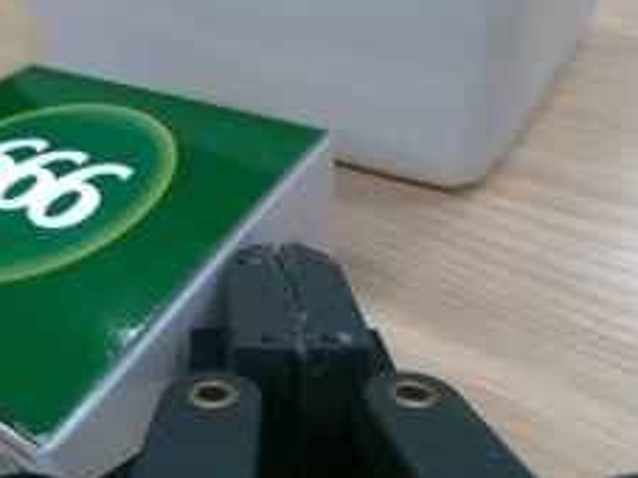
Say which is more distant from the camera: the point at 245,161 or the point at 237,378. Of the point at 245,161 and the point at 237,378, the one with the larger depth is the point at 245,161.
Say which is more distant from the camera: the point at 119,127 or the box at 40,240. Of the point at 119,127 and the box at 40,240, the one with the larger depth is the point at 119,127.
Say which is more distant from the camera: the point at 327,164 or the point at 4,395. Of the point at 327,164 and the point at 4,395, the one with the larger depth is the point at 327,164.
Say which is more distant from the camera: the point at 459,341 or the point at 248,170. Of the point at 459,341 and the point at 248,170, the one with the larger depth is the point at 459,341.
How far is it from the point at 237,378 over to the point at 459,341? The point at 237,378 and the point at 459,341 are 110 mm apart.
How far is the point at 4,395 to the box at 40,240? Straight-line distance, the point at 4,395 to the box at 40,240: 40 mm.
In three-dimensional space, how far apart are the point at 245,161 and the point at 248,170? Between the point at 245,161 and the point at 248,170, the distance is 4 mm.
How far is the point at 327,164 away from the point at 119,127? The distance separating the point at 327,164 and the point at 119,127 is roughly 50 mm.
